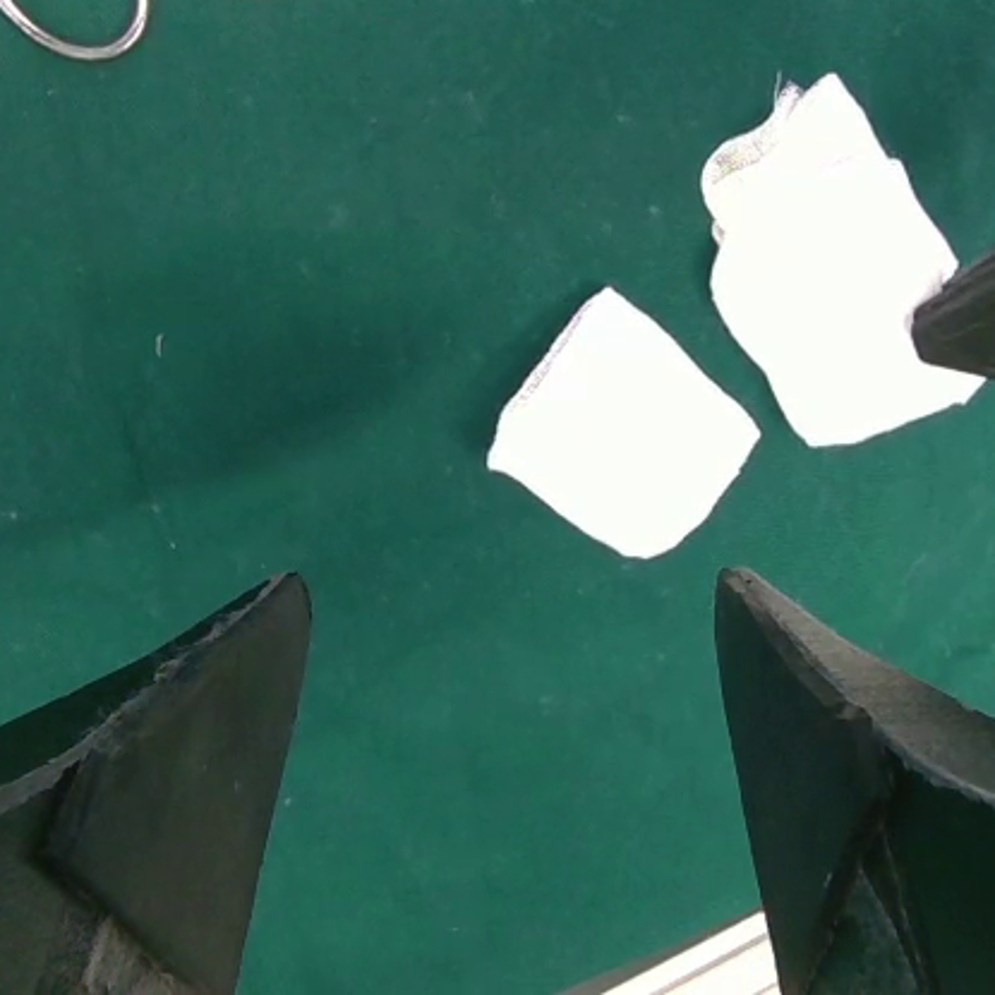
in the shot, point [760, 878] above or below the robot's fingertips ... below
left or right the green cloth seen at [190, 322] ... left
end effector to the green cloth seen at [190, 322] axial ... 5.3 cm
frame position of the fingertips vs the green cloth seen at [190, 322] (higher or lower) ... lower
